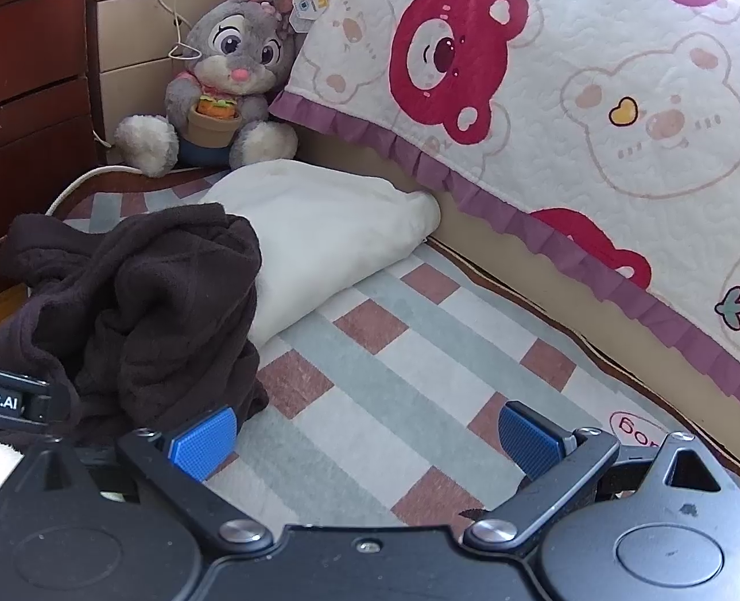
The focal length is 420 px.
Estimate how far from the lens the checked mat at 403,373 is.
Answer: The depth is 46.9 centimeters.
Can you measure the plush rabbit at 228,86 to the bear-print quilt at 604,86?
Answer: It's about 56.1 centimeters.
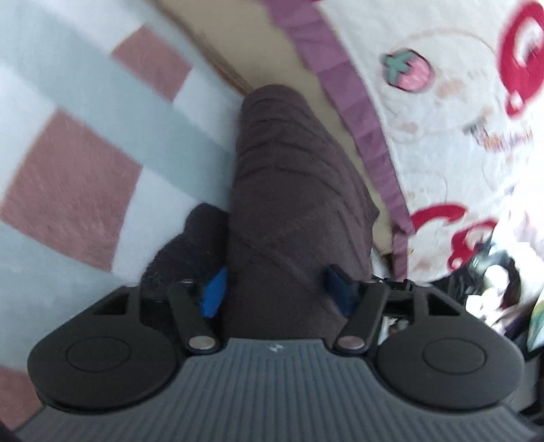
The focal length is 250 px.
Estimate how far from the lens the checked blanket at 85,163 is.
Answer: The depth is 10.5 centimeters.
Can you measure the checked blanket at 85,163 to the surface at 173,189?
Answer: It's about 6.3 centimeters.
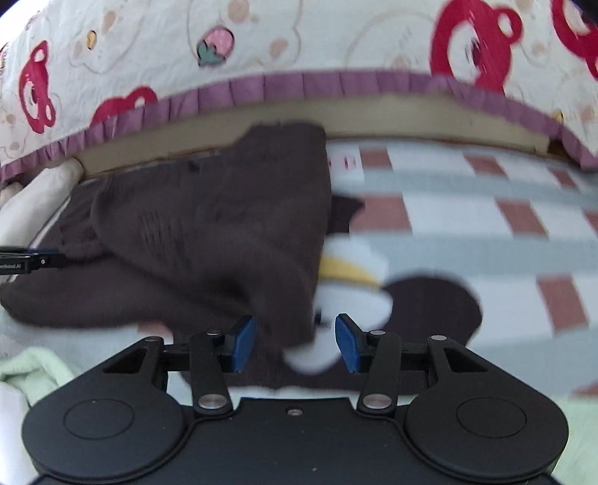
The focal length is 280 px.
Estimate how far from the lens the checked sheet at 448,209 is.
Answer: The depth is 28.6 centimeters.
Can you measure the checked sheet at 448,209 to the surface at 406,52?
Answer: It's about 24.3 centimeters.
